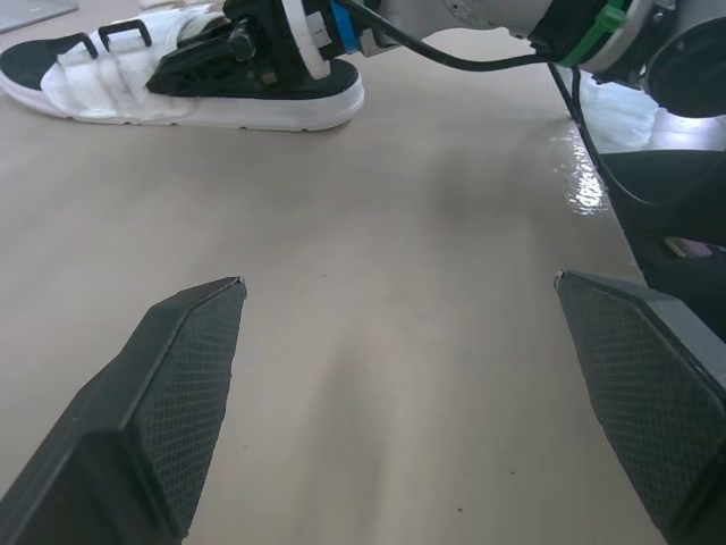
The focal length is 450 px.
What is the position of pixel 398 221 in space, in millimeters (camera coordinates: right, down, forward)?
(19, -28, 248)

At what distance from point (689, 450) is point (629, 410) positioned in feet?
0.042

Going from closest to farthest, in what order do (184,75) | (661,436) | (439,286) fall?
1. (661,436)
2. (439,286)
3. (184,75)

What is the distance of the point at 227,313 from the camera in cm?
9.2

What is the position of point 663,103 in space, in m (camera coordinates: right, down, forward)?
(0.167, -0.095, 0.246)

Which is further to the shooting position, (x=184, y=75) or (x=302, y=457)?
(x=184, y=75)

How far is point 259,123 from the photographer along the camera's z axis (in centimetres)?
29.8

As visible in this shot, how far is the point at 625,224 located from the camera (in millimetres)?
262

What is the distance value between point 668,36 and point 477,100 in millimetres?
134

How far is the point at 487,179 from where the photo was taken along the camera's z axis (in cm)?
27.8

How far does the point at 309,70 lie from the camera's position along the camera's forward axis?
0.839ft

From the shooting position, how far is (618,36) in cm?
22.9

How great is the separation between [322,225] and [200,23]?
15.2 cm

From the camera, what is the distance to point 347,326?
0.200 meters

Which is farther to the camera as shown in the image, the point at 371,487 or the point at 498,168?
the point at 498,168

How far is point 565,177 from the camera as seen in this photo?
0.932 ft

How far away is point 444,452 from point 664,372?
0.116 m

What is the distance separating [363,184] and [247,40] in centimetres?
10.2

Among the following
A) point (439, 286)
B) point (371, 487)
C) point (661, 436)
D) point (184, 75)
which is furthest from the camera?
point (184, 75)

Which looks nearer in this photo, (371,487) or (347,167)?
(371,487)

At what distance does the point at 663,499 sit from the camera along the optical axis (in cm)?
6.6

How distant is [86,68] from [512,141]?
289 millimetres

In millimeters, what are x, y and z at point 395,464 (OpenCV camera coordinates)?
(11, 70, 163)
